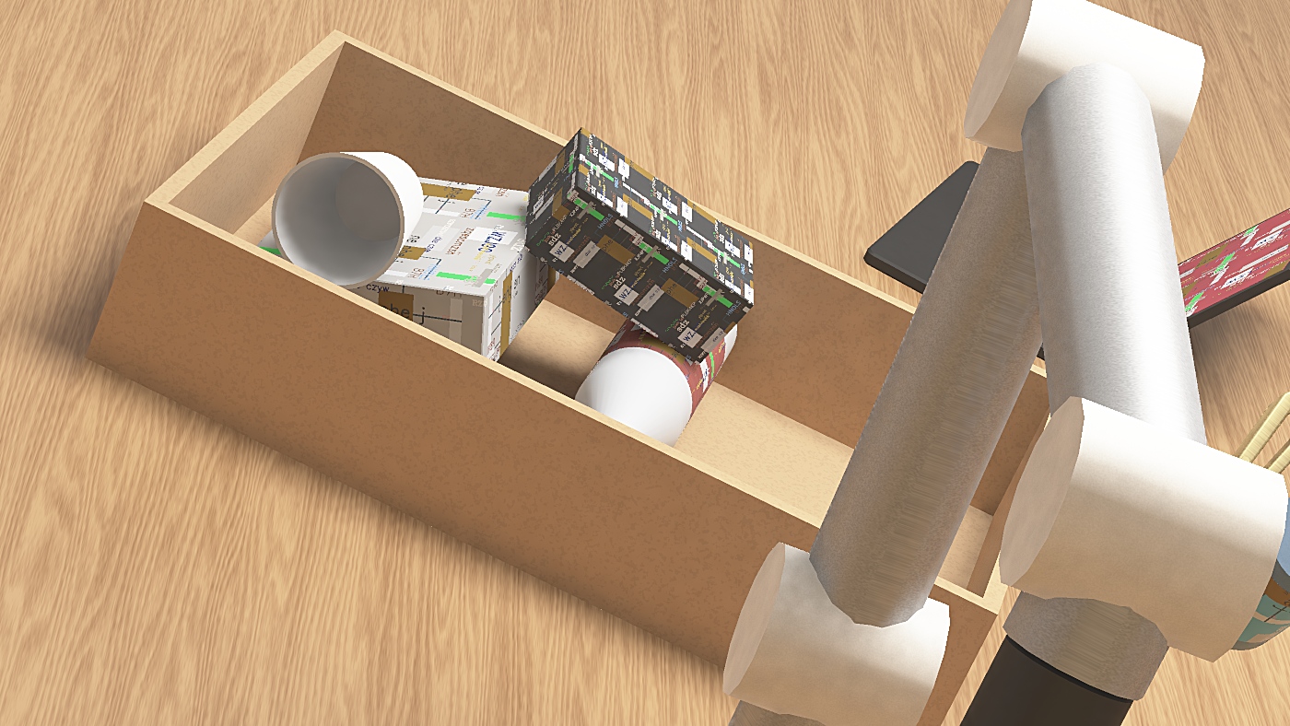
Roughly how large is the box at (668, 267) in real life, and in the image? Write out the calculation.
Physical span ≈ 17.2 cm
Opposite edges: (538, 177), (741, 317)
Span in pixels = √((741 - 538)² + (317 - 177)²) = 247 px
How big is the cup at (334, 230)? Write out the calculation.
Physical span ≈ 9.3 cm
Opposite edges: (313, 273), (374, 152)
Span in pixels = √((374 - 313)² + (273 - 152)²) = 136 px
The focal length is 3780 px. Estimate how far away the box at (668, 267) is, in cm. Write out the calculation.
Depth = focal length · physical span / span in pixels = 3780 · 17.2 / 247 = 263.2 cm
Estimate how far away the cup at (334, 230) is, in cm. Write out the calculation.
Depth = focal length · physical span / span in pixels = 3780 · 9.3 / 136 = 258.5 cm
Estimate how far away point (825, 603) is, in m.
2.126
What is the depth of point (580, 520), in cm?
240.7
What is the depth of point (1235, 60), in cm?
395.0
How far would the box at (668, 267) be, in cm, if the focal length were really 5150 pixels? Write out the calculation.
Depth = focal length · physical span / span in pixels = 5150 · 17.2 / 247 = 358.6 cm
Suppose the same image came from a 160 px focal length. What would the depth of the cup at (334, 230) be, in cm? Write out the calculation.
Depth = focal length · physical span / span in pixels = 160 · 9.3 / 136 = 10.9 cm
